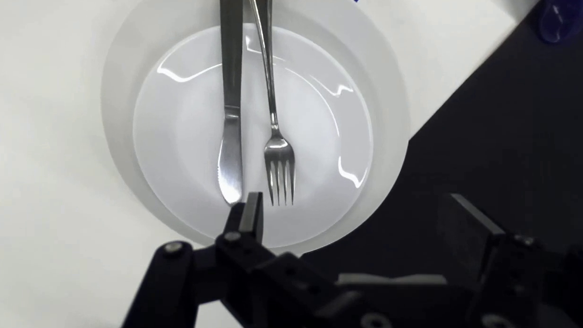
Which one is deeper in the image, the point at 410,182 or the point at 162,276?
point at 410,182

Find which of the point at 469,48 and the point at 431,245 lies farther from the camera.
point at 431,245

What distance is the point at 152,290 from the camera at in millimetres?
89

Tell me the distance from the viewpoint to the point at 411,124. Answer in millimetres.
285

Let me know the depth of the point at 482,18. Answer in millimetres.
247

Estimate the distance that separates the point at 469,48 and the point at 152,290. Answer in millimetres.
265

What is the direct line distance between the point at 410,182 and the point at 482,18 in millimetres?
138

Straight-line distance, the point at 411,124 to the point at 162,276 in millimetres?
242

